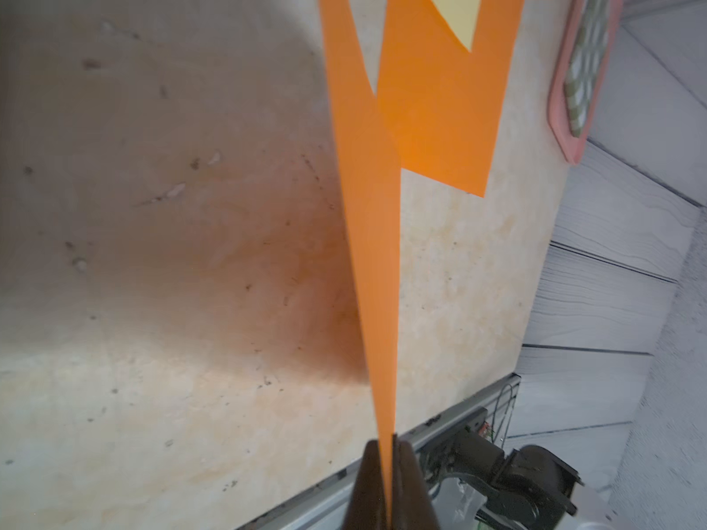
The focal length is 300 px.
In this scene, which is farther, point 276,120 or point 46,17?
point 276,120

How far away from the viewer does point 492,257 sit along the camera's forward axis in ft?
1.30

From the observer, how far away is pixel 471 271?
0.36 meters

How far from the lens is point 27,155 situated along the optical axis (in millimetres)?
107

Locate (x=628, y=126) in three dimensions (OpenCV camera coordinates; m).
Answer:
(0.530, -0.251, 0.539)

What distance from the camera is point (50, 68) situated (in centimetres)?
10.7

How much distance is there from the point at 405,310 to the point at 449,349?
127 millimetres

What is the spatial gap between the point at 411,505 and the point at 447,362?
1.084 feet

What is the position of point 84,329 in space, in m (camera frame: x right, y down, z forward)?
(-0.103, 0.024, 0.123)

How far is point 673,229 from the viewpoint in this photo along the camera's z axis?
486 millimetres

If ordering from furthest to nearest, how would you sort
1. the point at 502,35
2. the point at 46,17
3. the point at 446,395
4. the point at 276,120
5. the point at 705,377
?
the point at 705,377, the point at 446,395, the point at 502,35, the point at 276,120, the point at 46,17

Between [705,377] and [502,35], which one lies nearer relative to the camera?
[502,35]

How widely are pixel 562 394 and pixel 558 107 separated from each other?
0.52 meters

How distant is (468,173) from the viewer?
1.001 ft

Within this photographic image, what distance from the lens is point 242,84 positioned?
14.5 centimetres

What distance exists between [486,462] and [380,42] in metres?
0.45

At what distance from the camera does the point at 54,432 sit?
0.12m
